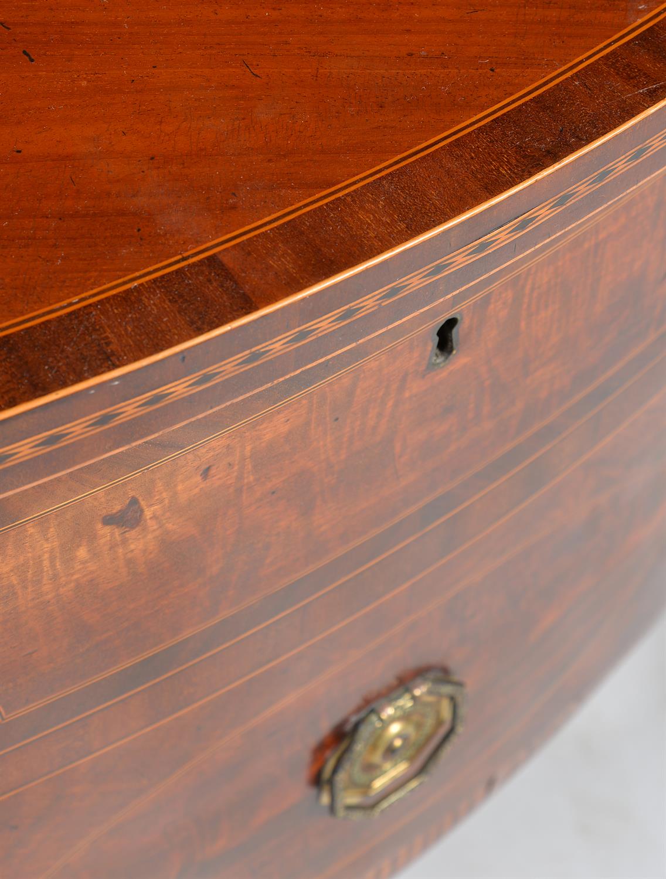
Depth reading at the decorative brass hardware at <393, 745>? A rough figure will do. 0.61 meters
